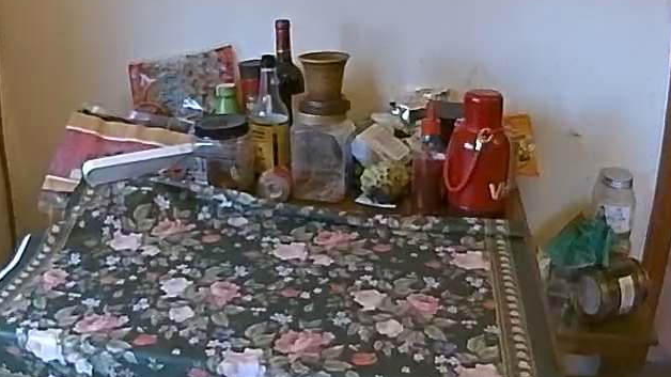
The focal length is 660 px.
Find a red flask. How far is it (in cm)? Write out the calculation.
Pixel: (481, 152)
Edges: (474, 214), (483, 90)
Size in pixels = sqrt((483 - 474)^2 + (214 - 90)^2) = 124 px
Real size: about 18.9 cm
Distance = focal length * real size / size in pixels = 660 * 18.9 / 124 = 100.6 cm
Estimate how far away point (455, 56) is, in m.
1.225
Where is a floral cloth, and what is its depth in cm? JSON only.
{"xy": [172, 305], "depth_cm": 83.1}
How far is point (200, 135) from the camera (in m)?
1.052
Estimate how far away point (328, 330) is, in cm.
75.7
